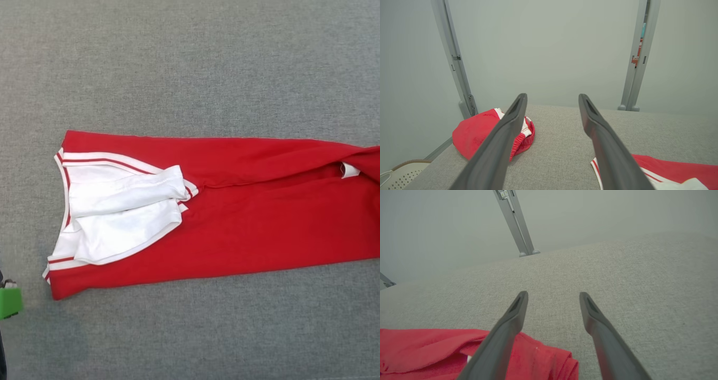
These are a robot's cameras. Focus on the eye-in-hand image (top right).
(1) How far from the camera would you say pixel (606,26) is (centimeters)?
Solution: About 56.6 cm.
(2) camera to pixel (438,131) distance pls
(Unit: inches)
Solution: About 25.2 in.
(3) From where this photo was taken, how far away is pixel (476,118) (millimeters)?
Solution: About 326 mm.
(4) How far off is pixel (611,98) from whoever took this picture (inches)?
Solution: About 27.0 in.
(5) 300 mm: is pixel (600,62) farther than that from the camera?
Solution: Yes.
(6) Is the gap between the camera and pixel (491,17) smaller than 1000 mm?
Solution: Yes.
